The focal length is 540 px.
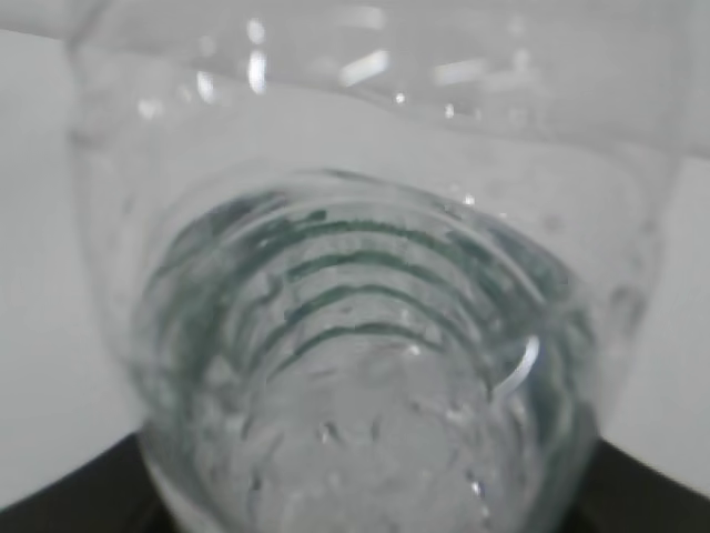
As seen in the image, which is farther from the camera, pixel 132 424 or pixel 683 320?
pixel 683 320

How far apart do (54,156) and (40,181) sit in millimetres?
32

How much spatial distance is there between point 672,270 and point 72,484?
317mm

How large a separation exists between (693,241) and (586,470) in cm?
30.6

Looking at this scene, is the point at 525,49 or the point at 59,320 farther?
the point at 525,49

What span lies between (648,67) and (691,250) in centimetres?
13.0

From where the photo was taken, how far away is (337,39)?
369 millimetres

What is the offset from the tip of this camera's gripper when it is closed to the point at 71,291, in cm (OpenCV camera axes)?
(-14.0, -0.3, 15.0)

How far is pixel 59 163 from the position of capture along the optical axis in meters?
0.362

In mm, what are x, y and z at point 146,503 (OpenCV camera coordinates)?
(-25, 30, 64)

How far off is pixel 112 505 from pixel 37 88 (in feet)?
1.560

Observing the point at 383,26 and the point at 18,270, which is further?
the point at 383,26

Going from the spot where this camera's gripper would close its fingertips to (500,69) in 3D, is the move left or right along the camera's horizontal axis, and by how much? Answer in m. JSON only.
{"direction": "right", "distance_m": 0.097}

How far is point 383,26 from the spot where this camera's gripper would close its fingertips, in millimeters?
299

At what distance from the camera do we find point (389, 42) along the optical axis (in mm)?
368

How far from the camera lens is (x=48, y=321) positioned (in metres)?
0.255

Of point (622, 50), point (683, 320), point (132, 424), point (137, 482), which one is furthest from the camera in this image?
point (622, 50)

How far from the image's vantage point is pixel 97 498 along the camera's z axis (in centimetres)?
6.5

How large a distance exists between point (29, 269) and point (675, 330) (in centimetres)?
32.5

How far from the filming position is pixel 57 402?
0.220m

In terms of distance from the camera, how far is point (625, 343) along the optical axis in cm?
26.0

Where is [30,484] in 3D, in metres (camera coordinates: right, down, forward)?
(-0.115, 0.084, 0.193)

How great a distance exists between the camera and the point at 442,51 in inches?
14.44

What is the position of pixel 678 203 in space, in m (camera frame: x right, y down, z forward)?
(0.210, -0.028, 0.360)

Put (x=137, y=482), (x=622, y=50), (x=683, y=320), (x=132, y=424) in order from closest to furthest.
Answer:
(x=137, y=482) < (x=132, y=424) < (x=683, y=320) < (x=622, y=50)

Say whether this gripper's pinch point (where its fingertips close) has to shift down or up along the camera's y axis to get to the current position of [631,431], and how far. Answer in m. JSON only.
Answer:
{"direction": "down", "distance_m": 0.049}

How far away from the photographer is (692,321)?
0.274 metres
